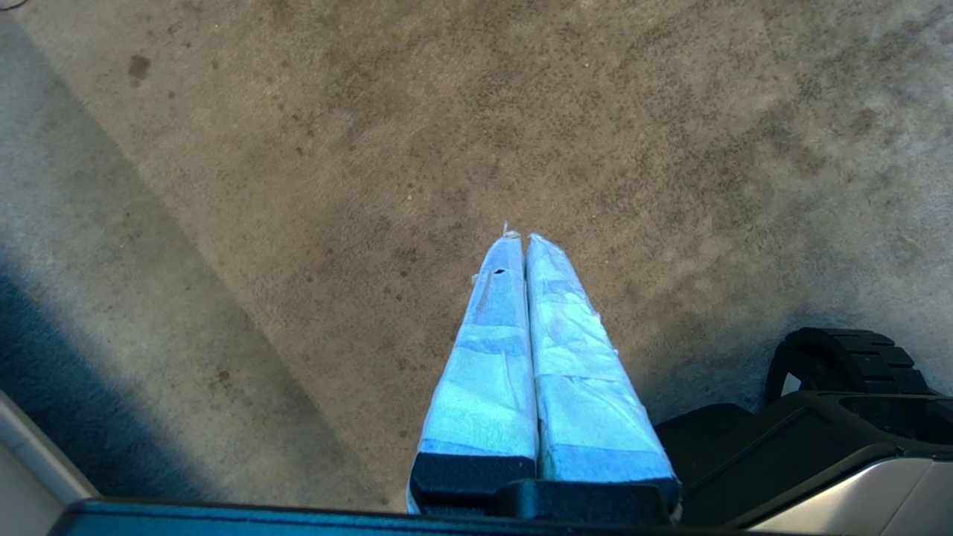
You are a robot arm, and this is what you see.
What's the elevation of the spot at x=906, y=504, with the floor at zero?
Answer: roughly 246 millimeters
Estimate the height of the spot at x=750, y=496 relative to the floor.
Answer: roughly 224 millimeters
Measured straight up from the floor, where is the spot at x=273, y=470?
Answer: roughly 0 millimeters
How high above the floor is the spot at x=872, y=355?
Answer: roughly 99 millimeters
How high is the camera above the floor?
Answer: roughly 487 millimeters
